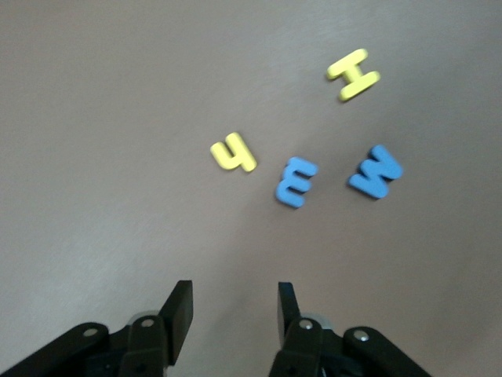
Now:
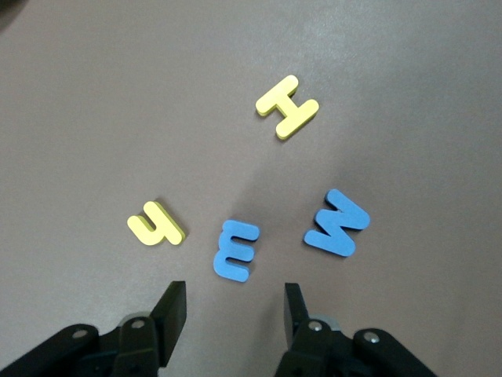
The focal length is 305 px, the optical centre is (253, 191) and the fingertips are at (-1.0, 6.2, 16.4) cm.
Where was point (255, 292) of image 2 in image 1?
[305, 217]
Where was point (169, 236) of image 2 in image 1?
[243, 163]
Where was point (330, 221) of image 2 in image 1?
[371, 169]
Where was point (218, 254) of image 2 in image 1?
[281, 183]
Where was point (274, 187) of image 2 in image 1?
[332, 136]
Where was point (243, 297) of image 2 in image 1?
[296, 220]
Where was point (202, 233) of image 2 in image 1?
[271, 164]
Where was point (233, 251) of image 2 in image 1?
[293, 183]
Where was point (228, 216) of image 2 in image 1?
[294, 153]
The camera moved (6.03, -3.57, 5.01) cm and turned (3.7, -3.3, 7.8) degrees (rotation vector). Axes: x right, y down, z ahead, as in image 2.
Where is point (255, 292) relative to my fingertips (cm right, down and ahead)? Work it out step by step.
Same point in image 1: (305, 217)
Lens distortion: small
With the camera's turn undone = (305, 217) rotated by (-3.7, 3.3, -7.8) degrees = (328, 229)
Disparity in x = 328 - 255 = 73 px
Pixels from centre = 328 - 253 = 75 px
Depth = (focal length · move right - pixels from centre · move ahead) / disparity = (305 · 6.03 - 75 · 5.01) / 73 = (1839.15 - 375.75) / 73 = 1463.4 / 73 = 20.0 cm
Right of the camera = (x - centre x) · depth / focal length = (255 - 253) · 20.0 / 305 = 0.1 cm
Down from the camera = (y - centre y) · depth / focal length = (292 - 191) · 20.0 / 305 = 6.6 cm
From the fingertips = (right, down, depth) - fingertips = (0.1, 6.6, 20.0) - (-1.0, 6.2, 16.4) = (1.1, 0.4, 3.6) cm
If I closed now, would that point be between the fingertips? no
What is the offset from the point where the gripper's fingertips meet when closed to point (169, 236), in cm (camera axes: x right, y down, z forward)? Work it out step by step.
Same point in image 1: (243, 163)
Lens distortion: small
With the camera's turn undone = (243, 163) rotated by (-3.7, 3.3, -7.8) degrees = (258, 183)
Disparity in x = 258 - 169 = 89 px
Pixels from centre = 258 - 253 = 5 px
Depth = (focal length · move right - pixels from centre · move ahead) / disparity = (305 · 6.03 - 5 · 5.01) / 89 = (1839.15 - 25.05) / 89 = 1814.1 / 89 = 20.4 cm
Right of the camera = (x - centre x) · depth / focal length = (169 - 253) · 20.4 / 305 = -5.6 cm
Down from the camera = (y - centre y) · depth / focal length = (236 - 191) · 20.4 / 305 = 3.0 cm
From the fingertips = (right, down, depth) - fingertips = (-5.6, 3.0, 20.4) - (-1.0, 6.2, 16.4) = (-4.6, -3.2, 4.0) cm
If I closed now, would that point be between the fingertips? no
